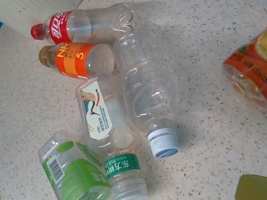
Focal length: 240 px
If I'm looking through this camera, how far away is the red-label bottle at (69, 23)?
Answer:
approx. 38.5 centimeters
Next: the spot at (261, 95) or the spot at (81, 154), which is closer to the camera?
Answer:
the spot at (261, 95)
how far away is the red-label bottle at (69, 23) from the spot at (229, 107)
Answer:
approx. 27.4 centimeters
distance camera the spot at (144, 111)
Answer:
approx. 26.5 centimeters
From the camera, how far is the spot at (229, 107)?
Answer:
approx. 28.0 centimeters
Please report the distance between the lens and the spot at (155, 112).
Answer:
approx. 26.6 centimeters
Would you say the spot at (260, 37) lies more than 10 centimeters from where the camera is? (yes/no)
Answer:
yes
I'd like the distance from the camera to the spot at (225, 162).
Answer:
approx. 26.1 centimeters
